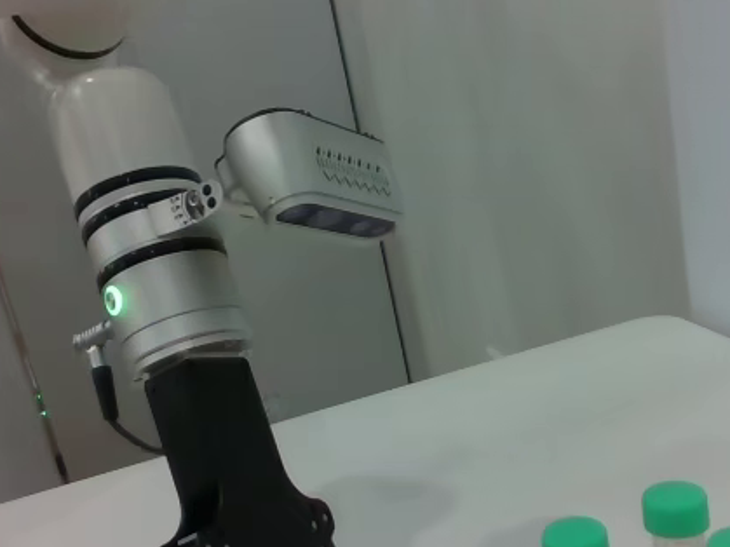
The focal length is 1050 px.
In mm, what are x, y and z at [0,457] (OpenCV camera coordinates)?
(-656, 334, 1958)

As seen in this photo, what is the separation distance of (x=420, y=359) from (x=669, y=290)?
73.3cm

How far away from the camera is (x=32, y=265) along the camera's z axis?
69.01 inches

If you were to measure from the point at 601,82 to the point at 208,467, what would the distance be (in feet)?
2.452

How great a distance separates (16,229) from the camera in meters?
1.731

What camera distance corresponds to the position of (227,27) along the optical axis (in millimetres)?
1545

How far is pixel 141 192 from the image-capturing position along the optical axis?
1.405 ft

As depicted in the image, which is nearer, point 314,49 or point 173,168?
point 173,168

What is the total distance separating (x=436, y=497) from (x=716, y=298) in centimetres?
28.6

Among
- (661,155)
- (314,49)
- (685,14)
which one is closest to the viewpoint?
(685,14)

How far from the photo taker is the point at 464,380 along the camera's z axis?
2.668 feet

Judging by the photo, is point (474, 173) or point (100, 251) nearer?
point (100, 251)

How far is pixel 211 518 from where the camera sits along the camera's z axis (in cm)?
41.0

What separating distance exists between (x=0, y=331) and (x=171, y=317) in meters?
1.571

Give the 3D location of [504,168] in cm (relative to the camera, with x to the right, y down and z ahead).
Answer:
(17.0, -12.9, 128.2)

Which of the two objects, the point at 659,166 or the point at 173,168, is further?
the point at 659,166

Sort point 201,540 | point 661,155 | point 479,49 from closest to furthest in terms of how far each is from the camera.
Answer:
point 201,540 < point 661,155 < point 479,49

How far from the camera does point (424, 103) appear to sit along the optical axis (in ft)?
4.678

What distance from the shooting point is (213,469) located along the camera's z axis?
413mm

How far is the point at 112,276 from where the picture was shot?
16.80 inches

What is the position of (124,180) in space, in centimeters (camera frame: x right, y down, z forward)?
(-9.5, -3.7, 42.9)

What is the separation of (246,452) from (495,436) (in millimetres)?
319

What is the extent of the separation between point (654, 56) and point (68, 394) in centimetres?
122.4
